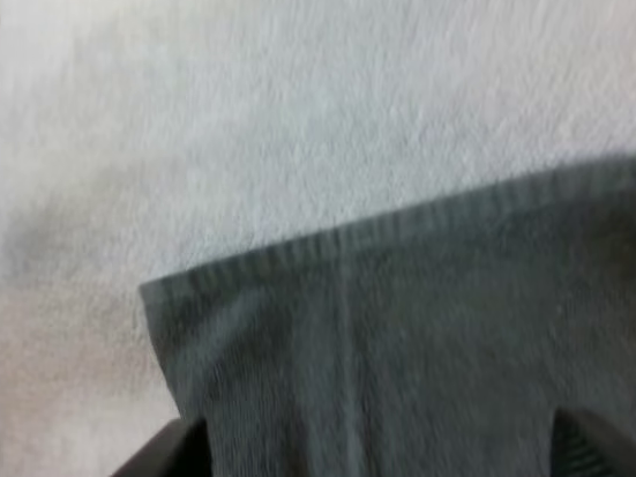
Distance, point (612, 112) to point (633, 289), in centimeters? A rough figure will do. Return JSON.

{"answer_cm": 6}

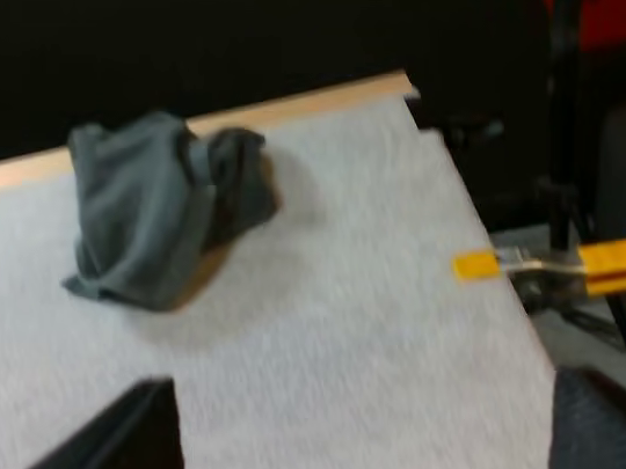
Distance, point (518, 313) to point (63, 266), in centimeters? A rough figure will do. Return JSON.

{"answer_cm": 43}

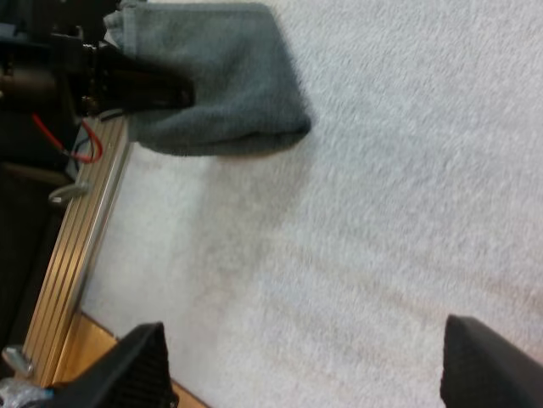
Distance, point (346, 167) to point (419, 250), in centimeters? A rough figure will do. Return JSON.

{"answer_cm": 9}

